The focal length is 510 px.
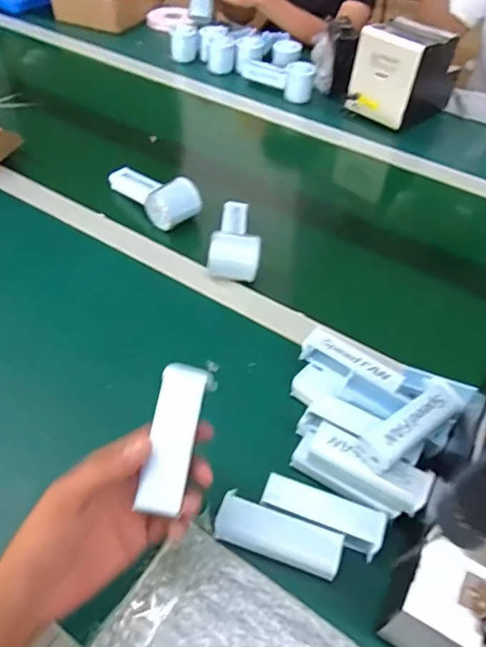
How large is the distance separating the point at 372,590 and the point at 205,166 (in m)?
1.644

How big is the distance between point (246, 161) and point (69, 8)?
74.4cm

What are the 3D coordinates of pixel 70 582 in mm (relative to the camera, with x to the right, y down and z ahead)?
(-115, 173, 340)

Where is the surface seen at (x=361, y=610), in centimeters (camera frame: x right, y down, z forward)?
(9.2, 22.4, 39.6)

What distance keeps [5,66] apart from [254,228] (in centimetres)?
94.4

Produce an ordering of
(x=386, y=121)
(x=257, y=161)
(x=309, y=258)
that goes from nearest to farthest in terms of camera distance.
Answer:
(x=386, y=121), (x=309, y=258), (x=257, y=161)

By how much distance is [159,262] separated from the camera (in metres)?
0.679

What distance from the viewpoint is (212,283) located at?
0.654m

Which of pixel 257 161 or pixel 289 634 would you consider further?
pixel 257 161

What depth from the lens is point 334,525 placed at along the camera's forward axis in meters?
0.418

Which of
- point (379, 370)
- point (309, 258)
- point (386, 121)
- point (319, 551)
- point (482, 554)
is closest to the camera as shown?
point (482, 554)

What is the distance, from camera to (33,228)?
693mm

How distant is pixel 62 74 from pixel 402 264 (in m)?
1.108

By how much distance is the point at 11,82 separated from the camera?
1.426 m

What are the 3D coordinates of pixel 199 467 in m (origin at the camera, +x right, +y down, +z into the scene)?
(-0.031, 0.102, 0.362)

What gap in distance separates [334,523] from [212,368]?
20.7cm

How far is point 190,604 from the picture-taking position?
39.0 centimetres

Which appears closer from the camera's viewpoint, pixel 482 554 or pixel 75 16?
pixel 482 554

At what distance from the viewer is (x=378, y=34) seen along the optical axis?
2.855 ft

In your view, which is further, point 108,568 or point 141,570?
point 141,570

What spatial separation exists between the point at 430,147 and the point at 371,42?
0.710ft

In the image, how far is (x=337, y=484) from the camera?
1.446ft

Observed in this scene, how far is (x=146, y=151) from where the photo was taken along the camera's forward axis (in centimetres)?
178.2
